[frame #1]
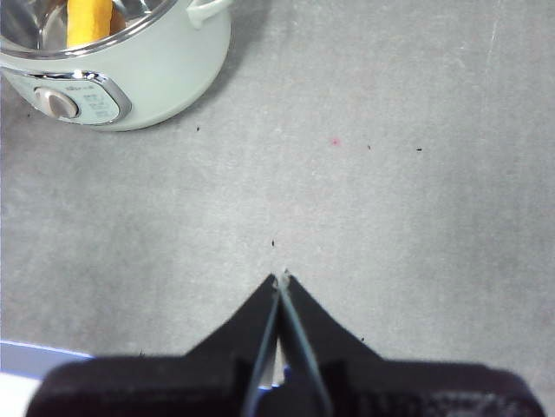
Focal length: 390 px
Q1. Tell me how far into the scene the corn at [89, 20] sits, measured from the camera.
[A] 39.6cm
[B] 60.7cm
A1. [A]

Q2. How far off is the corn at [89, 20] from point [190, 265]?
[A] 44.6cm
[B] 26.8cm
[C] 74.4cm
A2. [B]

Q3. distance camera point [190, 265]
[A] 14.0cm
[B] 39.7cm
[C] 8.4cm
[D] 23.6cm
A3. [B]

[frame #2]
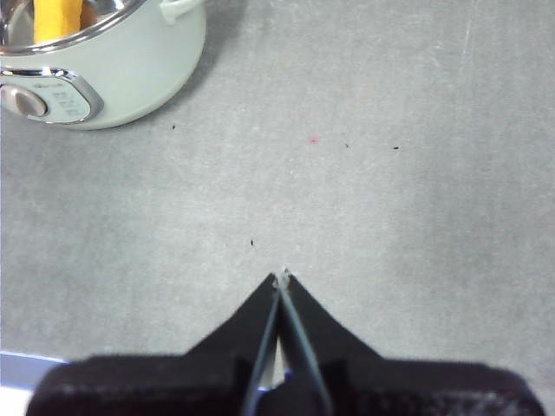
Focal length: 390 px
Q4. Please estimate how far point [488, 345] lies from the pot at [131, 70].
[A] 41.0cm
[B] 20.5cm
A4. [A]

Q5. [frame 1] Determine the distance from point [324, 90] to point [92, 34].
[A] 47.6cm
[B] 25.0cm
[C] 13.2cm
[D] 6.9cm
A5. [B]

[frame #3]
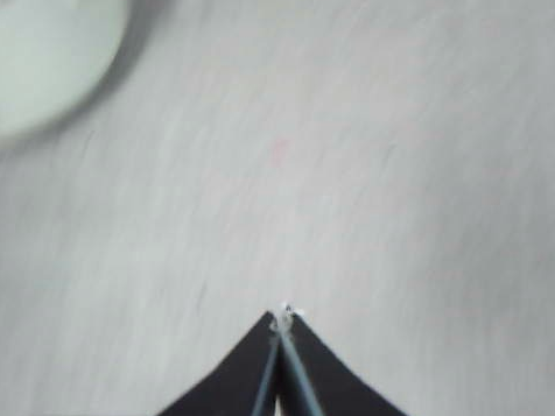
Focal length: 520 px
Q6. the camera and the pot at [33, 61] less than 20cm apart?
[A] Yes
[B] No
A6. [B]

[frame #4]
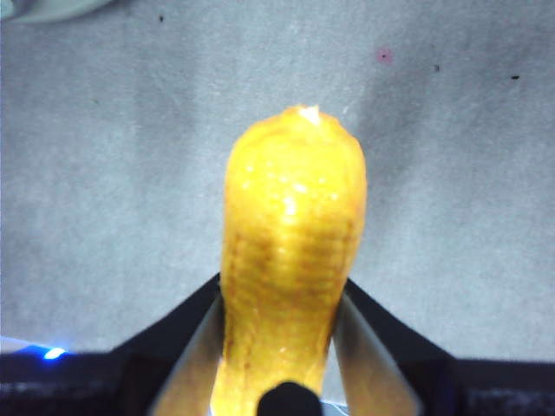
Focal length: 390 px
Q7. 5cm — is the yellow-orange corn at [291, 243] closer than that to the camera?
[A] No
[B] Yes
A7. [A]

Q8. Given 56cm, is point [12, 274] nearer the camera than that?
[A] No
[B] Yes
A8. [B]

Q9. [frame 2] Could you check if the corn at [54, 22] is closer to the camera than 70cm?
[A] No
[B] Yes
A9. [B]

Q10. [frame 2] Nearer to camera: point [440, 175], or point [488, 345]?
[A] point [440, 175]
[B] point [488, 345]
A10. [B]

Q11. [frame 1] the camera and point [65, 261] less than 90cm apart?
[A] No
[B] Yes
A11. [B]

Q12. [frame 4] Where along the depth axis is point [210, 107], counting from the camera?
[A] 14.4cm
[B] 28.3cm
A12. [B]

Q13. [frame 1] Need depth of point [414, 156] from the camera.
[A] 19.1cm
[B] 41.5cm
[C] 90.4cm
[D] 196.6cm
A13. [B]

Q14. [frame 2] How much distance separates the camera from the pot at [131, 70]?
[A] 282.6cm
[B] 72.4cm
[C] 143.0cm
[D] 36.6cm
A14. [D]

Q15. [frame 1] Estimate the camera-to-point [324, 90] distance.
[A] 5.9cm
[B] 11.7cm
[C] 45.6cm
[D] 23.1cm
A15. [C]

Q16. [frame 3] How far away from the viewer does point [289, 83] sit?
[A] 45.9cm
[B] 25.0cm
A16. [A]

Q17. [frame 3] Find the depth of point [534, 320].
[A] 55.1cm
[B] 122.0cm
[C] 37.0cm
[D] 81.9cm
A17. [C]

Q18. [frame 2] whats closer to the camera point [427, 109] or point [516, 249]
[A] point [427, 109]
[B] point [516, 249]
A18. [B]

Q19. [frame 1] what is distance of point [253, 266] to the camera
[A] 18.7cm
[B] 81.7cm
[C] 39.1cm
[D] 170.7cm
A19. [C]

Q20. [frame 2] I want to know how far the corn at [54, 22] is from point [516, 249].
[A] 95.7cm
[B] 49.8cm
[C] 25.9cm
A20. [B]

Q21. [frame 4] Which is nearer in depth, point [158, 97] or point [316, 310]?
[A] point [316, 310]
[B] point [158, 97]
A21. [A]

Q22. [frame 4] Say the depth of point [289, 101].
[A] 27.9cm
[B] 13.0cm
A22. [A]

